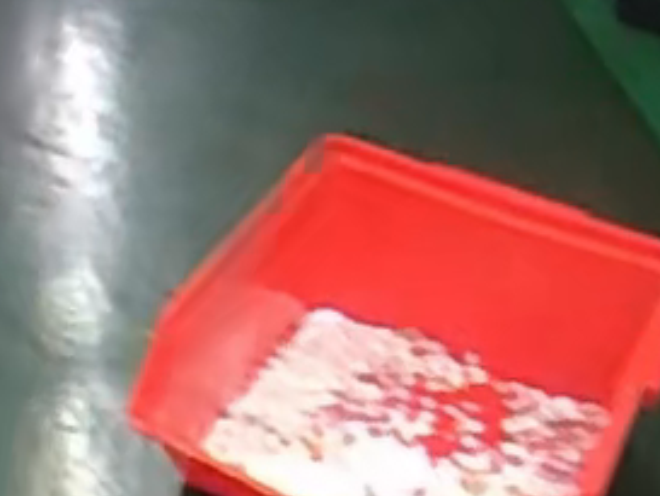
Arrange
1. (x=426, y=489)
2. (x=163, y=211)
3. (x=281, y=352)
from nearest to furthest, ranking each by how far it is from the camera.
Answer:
(x=426, y=489) < (x=281, y=352) < (x=163, y=211)

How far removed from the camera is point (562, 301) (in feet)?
1.587

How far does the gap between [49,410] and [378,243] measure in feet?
0.386

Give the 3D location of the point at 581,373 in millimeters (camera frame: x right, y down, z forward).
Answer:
(82, 41, 501)

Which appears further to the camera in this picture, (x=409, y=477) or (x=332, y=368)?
(x=332, y=368)

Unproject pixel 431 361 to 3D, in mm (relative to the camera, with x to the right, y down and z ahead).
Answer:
(33, 37, 498)

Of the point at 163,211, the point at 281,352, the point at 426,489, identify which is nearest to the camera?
the point at 426,489

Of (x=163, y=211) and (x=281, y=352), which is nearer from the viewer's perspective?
(x=281, y=352)

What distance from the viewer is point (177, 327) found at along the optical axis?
398 millimetres

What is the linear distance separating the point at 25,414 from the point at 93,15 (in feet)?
0.978

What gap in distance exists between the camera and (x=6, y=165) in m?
0.565

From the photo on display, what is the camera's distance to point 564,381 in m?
0.503

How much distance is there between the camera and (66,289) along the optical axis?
503 millimetres

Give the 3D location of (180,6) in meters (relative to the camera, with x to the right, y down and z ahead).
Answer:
(-0.074, -0.120, 0.736)

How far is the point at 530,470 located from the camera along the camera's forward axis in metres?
0.457

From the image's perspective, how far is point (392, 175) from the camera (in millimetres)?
474

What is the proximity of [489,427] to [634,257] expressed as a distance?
0.224 ft

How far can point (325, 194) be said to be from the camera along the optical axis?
47.5 cm

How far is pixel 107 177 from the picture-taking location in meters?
0.567

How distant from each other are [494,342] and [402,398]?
1.82 inches

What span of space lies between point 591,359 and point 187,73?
0.250 m

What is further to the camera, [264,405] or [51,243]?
[51,243]

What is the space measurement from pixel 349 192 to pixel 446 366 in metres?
0.068
